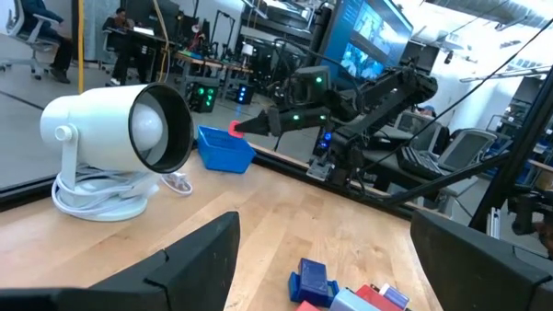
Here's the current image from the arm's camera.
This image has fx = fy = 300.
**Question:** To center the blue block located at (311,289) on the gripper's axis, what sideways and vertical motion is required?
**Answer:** right 0.01m, then down 0.19m

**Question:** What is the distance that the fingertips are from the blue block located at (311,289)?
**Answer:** 0.25m

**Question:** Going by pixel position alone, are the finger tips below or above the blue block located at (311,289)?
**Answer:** above

